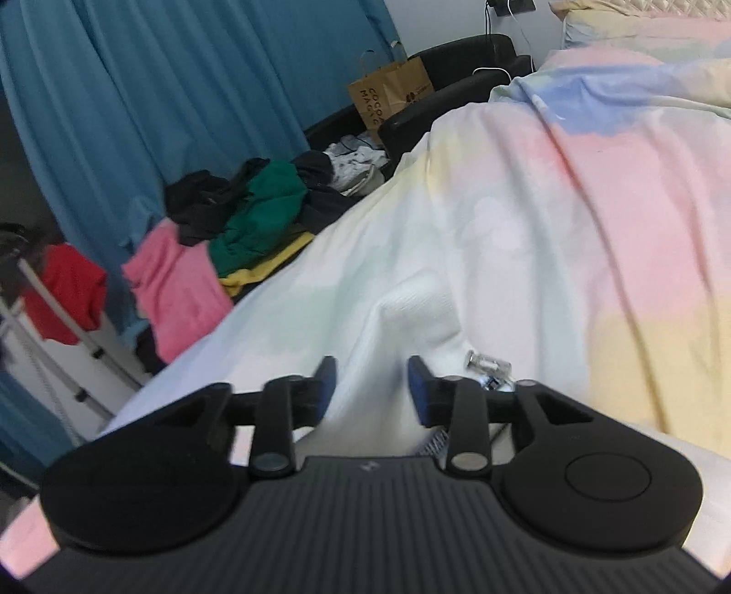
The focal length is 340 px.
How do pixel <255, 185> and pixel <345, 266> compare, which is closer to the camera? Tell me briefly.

Pixel <345, 266> is closest.

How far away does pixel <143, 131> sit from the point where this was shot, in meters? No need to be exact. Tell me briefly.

That's 0.93 meters.

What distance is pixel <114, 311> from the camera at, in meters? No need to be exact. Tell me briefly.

0.91 meters.

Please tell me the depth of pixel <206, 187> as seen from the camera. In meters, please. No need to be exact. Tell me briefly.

The camera is 0.93 meters from pixel <206, 187>.

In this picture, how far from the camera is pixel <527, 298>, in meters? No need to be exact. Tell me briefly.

Maybe 0.18 meters.

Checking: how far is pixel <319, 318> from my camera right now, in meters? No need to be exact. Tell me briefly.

I'd say 0.24 meters.

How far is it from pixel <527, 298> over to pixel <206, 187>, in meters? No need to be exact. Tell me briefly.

It comes to 1.01 meters.

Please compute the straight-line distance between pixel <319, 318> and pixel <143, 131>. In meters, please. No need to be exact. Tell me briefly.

I'd say 1.20 meters.

